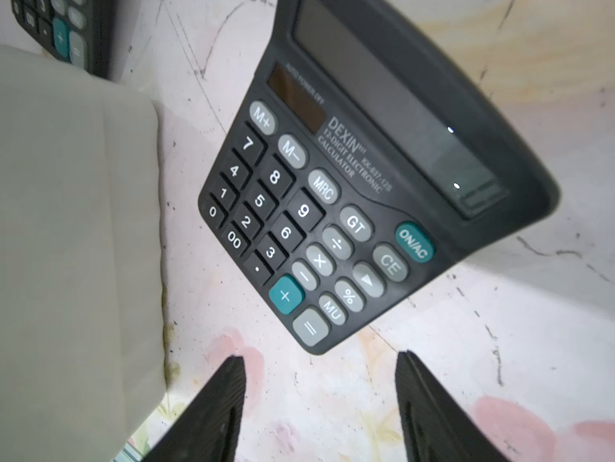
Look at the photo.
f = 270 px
Prompt: What lateral direction should the gripper take to approach the black calculator?
Response: right

Prompt: Which way — left or right — should the gripper slide to line up with the white storage box seen at column 40, row 229?
Response: left

